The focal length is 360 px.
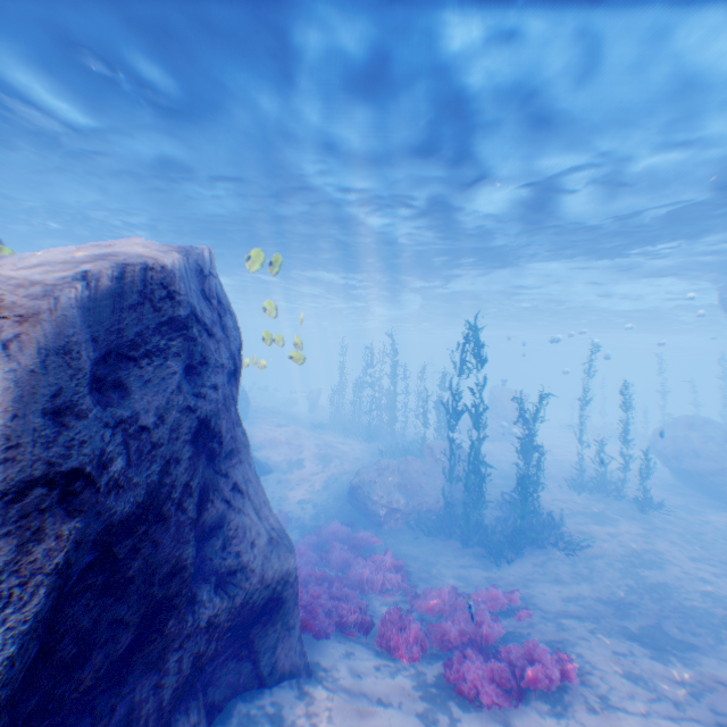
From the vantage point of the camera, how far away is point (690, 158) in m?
11.7

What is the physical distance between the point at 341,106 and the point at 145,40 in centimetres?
491

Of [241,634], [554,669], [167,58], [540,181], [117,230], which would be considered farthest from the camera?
[117,230]

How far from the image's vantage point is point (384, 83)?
9.52 metres

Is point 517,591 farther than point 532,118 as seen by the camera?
No

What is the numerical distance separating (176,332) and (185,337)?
0.14 metres

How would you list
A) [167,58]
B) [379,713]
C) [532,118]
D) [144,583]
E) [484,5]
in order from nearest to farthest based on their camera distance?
[144,583]
[379,713]
[484,5]
[167,58]
[532,118]

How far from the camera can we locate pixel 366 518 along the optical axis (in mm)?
16391

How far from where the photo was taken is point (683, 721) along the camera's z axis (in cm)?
580

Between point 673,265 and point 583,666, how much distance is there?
23648mm

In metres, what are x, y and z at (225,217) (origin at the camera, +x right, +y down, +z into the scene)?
(-7.29, -7.70, 19.19)

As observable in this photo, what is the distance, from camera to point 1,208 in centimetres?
2006

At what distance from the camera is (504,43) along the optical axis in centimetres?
816

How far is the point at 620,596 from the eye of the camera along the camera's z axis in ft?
31.9

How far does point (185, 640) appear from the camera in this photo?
387 cm

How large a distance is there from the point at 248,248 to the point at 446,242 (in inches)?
507

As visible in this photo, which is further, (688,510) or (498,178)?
(688,510)

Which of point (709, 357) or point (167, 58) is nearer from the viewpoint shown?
point (167, 58)

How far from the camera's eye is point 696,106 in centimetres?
957

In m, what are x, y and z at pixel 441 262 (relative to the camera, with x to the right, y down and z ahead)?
(5.23, -6.75, 24.42)

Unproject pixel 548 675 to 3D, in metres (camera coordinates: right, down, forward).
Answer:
(3.21, 5.43, 6.33)

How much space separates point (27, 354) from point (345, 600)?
8.22 meters

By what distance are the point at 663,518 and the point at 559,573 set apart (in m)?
7.33
